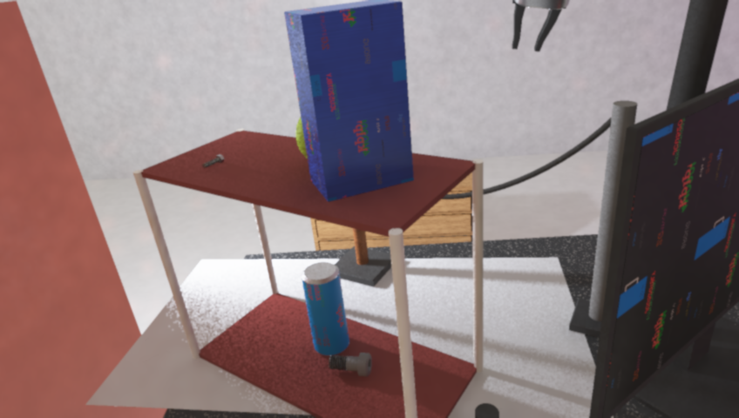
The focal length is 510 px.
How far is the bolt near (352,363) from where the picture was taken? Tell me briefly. Around 69.4 centimeters.
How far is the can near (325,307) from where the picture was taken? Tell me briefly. Around 70.1 centimeters.
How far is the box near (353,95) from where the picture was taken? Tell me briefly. Around 47.5 centimeters.
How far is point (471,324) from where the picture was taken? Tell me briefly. Around 78.7 centimeters.
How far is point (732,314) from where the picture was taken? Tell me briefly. Around 75.0 centimeters.
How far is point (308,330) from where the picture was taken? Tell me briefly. Around 80.1 centimeters.
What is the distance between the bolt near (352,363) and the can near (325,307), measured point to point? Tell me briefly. Close to 8.4 centimeters.
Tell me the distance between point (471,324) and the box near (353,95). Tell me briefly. Just about 45.7 centimeters.
